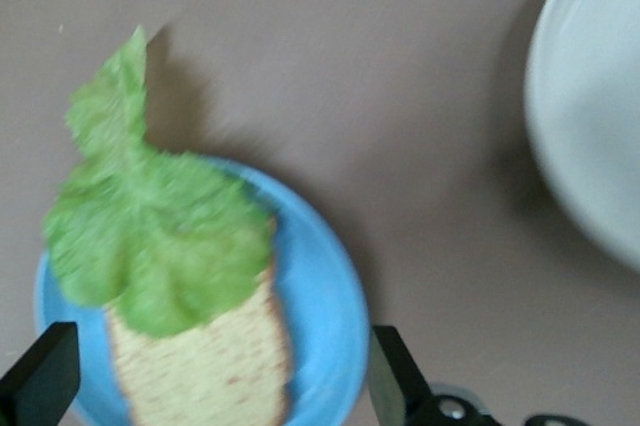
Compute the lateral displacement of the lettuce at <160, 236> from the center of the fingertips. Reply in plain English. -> About 4.2 centimeters to the left.
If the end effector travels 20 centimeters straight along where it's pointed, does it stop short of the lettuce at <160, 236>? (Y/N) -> N
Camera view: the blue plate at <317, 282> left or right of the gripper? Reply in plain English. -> That's right.
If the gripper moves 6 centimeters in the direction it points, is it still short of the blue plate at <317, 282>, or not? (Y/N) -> Y
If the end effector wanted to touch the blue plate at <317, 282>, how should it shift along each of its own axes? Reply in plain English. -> Move 4.2 centimeters to the right, 2.2 centimeters down and 10.6 centimeters forward.
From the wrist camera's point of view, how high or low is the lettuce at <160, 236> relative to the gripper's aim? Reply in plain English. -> Offset is 0.5 centimeters up.
